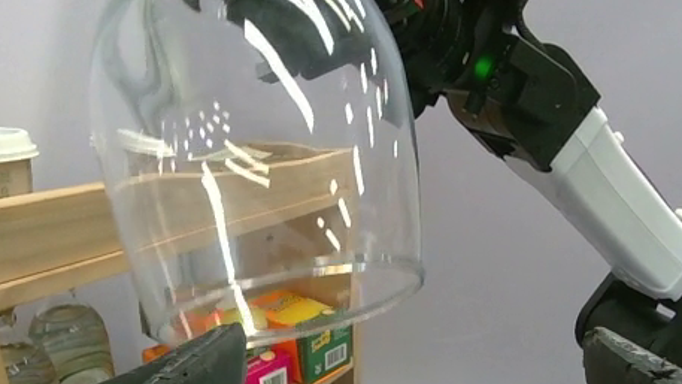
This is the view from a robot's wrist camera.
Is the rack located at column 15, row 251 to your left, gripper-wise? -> Yes.
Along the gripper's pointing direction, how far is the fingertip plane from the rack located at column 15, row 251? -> 6.5 inches.
